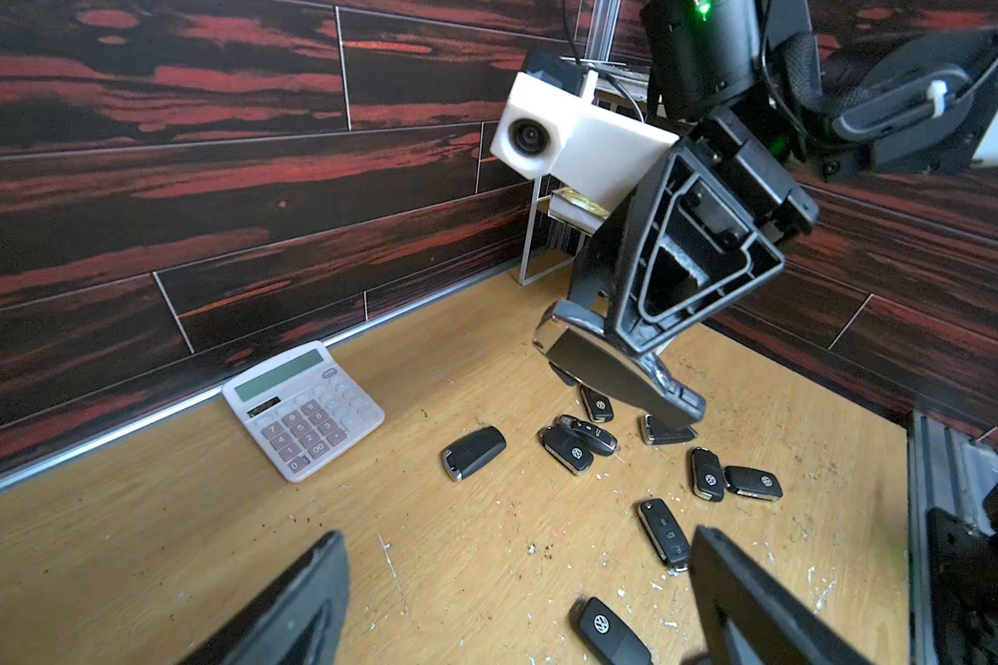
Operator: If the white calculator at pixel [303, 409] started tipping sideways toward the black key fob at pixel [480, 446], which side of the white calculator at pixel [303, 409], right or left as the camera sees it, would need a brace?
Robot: right
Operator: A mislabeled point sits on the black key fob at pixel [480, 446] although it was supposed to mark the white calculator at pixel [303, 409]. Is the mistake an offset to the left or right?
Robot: right
